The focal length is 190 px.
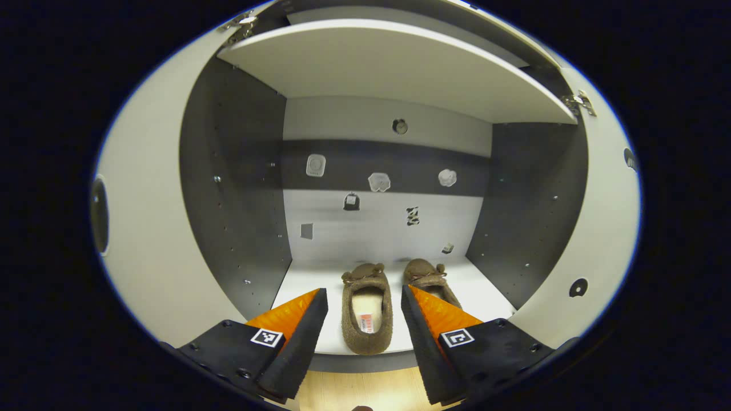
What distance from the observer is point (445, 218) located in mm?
419

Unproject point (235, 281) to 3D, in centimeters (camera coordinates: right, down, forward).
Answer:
(-15.7, 10.0, 16.3)

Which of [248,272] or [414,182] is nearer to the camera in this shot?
[248,272]

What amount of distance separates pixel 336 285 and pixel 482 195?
0.431m

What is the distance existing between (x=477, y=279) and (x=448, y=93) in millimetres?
461

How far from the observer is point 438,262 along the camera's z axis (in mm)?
447

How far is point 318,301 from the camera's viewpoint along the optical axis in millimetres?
120

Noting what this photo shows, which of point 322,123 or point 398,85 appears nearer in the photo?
point 398,85

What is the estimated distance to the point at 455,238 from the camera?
1.464 feet

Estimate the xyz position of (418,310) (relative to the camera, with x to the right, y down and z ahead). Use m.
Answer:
(0.036, 0.078, 0.102)

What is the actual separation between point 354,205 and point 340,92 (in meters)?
0.258

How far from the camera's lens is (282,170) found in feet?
1.088

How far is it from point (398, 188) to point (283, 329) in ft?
1.138

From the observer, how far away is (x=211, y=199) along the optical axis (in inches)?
5.23

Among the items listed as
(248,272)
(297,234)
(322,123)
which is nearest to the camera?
(248,272)

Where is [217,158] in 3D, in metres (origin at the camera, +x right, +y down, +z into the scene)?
(-0.151, -0.058, 0.136)

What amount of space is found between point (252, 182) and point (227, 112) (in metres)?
0.122

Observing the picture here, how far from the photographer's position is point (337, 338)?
0.212 metres

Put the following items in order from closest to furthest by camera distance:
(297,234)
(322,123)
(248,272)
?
(248,272) → (322,123) → (297,234)

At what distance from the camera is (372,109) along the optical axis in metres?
0.309

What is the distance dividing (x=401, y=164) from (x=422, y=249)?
0.249 meters

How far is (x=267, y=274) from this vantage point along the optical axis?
10.44 inches
